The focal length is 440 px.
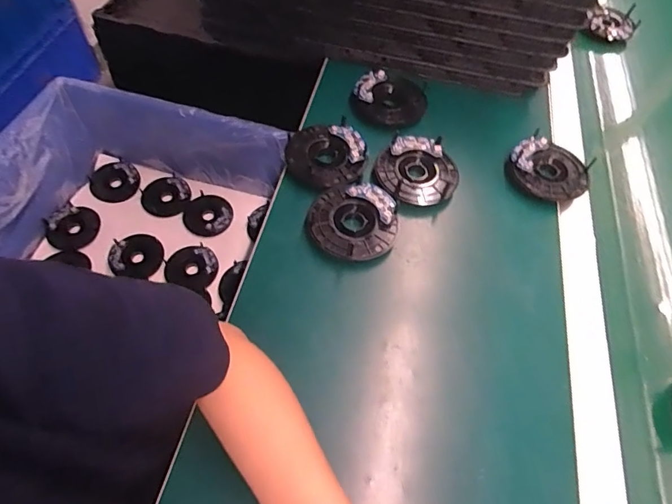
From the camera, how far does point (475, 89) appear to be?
0.671m

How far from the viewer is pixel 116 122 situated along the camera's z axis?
0.886 m

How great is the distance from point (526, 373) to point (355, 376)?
172 millimetres

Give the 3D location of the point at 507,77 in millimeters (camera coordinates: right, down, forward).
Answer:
(254, -259, 650)

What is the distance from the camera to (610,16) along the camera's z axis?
786 mm

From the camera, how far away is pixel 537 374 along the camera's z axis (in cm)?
43.8

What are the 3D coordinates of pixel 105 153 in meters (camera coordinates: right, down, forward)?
(-0.533, -0.227, 1.015)

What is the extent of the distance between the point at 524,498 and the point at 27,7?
1.719 m

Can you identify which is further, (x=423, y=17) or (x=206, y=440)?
(x=423, y=17)

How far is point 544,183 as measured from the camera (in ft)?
1.821

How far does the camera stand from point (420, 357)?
1.440ft

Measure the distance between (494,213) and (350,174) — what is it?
18.9 cm

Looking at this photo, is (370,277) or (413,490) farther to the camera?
(370,277)

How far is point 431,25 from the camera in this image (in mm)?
616

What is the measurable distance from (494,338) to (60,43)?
167.6 centimetres

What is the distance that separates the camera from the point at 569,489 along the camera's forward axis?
374 millimetres

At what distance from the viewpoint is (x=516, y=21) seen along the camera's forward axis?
584 mm

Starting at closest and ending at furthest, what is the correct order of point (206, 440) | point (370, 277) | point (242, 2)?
point (206, 440) → point (370, 277) → point (242, 2)

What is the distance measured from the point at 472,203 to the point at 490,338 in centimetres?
18.6

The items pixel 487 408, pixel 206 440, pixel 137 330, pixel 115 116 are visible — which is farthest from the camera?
pixel 115 116

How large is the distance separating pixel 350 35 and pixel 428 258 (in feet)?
1.224

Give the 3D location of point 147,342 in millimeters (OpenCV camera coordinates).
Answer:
(-118, 57, 273)

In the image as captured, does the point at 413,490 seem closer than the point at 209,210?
Yes
